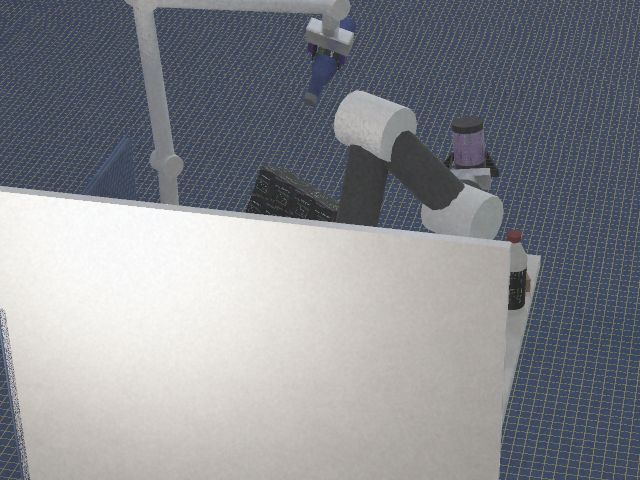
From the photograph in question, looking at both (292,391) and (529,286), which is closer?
(292,391)

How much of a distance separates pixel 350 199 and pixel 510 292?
0.44 meters

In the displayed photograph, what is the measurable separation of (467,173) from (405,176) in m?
0.21

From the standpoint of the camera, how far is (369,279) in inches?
109.49

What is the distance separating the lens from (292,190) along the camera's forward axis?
3316 millimetres

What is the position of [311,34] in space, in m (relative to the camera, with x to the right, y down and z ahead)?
(-0.019, -0.466, 3.583)

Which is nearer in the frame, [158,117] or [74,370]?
[74,370]

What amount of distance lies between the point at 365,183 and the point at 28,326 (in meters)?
0.70

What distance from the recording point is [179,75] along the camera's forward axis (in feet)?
21.02

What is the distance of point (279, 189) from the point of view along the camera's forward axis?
3339mm

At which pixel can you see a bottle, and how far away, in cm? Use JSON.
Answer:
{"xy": [468, 142], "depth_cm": 327.6}

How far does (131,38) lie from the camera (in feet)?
22.07

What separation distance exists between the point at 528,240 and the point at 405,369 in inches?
97.27

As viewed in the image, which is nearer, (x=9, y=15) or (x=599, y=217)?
(x=599, y=217)

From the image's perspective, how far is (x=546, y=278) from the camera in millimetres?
5062

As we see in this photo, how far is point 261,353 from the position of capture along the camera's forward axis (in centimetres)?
292.4

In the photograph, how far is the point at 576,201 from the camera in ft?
17.97

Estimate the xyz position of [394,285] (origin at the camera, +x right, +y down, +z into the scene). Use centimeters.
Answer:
(13.1, 8.0, 277.5)
